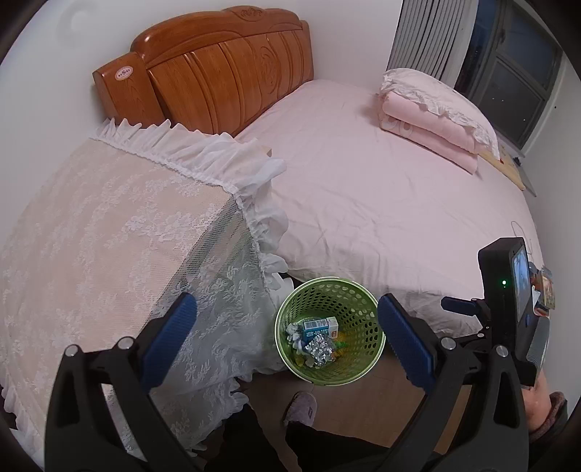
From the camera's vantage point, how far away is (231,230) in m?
0.301

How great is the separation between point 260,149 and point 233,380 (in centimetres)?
72.5

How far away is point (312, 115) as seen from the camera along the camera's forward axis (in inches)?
40.62

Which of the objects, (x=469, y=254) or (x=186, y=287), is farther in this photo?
(x=469, y=254)

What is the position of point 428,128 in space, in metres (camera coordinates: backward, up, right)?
(-0.867, 0.549, 0.720)

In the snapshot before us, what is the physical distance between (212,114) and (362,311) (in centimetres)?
81.1

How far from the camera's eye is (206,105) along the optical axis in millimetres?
641

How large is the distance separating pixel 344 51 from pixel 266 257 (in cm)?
165.4

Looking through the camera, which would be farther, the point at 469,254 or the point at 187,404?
the point at 469,254

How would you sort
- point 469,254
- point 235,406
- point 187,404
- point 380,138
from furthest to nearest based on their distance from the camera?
point 380,138, point 469,254, point 235,406, point 187,404

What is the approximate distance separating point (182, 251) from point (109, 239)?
132mm

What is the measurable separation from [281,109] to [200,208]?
100.5 cm

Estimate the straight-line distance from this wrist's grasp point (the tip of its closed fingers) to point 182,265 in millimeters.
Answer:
155

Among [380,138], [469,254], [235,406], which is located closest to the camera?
[235,406]

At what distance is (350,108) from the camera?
113.0cm

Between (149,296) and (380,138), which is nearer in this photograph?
(149,296)

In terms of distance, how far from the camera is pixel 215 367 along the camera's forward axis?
1.323 ft

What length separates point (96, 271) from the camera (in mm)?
216

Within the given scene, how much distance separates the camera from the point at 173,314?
8.8 centimetres

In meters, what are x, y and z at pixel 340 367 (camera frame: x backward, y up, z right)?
(-0.547, -0.373, 0.155)

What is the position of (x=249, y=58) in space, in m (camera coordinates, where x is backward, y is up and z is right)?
(-0.728, 0.767, -0.160)

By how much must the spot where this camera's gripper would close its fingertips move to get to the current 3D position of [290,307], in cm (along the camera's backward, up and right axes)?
(-42.2, -14.5, 1.0)

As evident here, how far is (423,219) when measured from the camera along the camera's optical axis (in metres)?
0.698

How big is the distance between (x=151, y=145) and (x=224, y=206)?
0.784 feet

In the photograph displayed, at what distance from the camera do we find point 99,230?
0.826 feet

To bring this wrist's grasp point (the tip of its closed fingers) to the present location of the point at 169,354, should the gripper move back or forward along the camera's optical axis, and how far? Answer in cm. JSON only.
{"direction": "back", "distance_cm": 5.3}

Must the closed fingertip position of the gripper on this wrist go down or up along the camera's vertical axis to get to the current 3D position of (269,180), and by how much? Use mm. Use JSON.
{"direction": "up", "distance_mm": 123}
